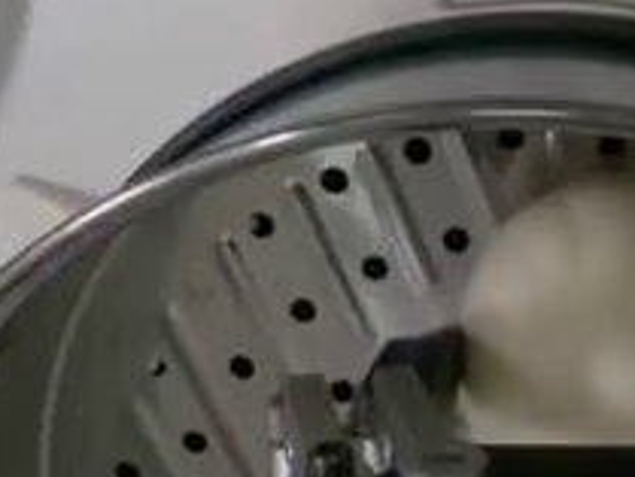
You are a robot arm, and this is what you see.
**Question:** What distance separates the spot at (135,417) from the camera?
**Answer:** 11.8 inches.

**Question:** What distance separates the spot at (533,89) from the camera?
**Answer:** 6.7 inches.

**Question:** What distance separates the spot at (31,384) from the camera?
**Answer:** 11.1 inches.

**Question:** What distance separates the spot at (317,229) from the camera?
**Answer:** 10.3 inches.

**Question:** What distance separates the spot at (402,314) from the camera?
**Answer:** 10.4 inches.

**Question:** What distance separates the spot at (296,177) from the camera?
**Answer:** 10.1 inches.

